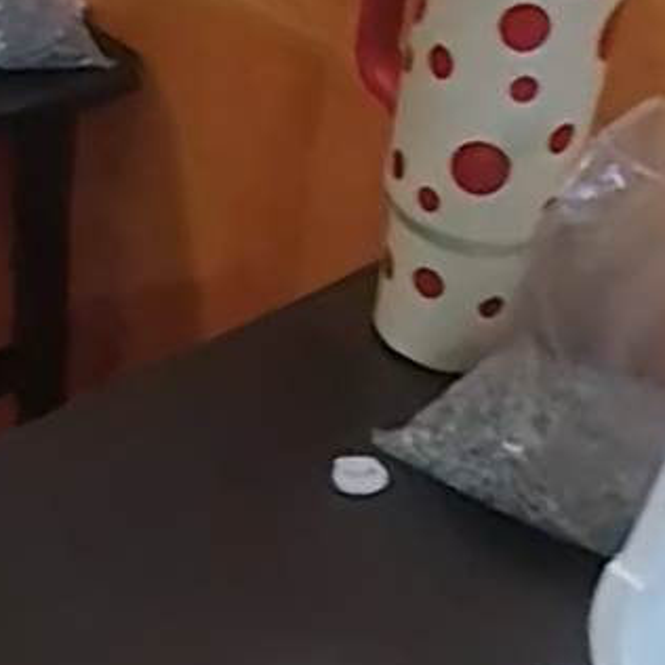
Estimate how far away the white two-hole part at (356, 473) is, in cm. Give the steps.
Edge pixels: (330, 476), (389, 476)
True span ≈ 2.5 cm
Span in pixels = 389 - 330 = 59 px
Focal length ≈ 1270 px
Distance = focal length · true span / span in pixels = 1270 · 2.5 / 59 = 53.8 cm
